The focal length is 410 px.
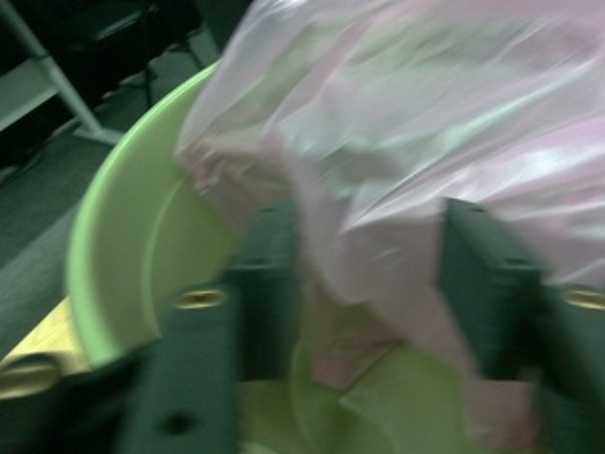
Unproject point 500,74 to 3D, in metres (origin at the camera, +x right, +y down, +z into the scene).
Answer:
(0.066, -0.051, 0.131)

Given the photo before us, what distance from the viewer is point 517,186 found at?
0.110 metres

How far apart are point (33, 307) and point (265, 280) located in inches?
60.54

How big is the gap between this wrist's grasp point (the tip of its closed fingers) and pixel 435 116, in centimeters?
5.1

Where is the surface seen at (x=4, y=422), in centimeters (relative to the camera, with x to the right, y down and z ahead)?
(-3.8, 2.5, 5.6)

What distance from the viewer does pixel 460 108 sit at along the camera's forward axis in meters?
0.130

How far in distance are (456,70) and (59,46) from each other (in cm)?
205.3

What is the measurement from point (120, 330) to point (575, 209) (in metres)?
0.133

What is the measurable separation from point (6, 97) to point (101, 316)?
1966mm

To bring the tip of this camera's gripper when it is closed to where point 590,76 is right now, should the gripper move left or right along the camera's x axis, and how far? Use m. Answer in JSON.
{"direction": "right", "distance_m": 0.072}

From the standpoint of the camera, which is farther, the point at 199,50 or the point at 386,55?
the point at 199,50

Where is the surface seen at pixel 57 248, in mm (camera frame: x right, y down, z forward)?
(-858, 77, 1512)

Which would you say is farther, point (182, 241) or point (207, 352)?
point (182, 241)

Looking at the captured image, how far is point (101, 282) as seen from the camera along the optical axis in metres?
0.135

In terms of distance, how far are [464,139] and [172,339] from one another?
10.2cm

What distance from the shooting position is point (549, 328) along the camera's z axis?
6.7cm

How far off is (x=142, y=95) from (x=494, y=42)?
7.259 feet

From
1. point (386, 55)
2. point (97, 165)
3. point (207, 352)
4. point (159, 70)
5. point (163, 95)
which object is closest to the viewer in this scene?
point (207, 352)

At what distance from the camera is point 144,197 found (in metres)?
0.172

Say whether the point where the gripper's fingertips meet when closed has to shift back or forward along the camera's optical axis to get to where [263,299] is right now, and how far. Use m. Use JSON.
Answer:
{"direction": "back", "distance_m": 0.030}

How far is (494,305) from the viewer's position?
0.075 metres

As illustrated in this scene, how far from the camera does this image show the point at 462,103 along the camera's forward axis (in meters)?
0.131

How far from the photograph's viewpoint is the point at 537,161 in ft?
0.366

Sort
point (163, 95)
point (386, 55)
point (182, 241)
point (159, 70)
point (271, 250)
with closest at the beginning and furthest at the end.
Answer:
1. point (271, 250)
2. point (386, 55)
3. point (182, 241)
4. point (163, 95)
5. point (159, 70)

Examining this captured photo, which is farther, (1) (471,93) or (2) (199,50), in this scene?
(2) (199,50)

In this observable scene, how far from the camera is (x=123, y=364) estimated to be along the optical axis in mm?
71

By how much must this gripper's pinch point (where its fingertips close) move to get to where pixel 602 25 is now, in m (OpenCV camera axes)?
(0.081, -0.069, 0.017)
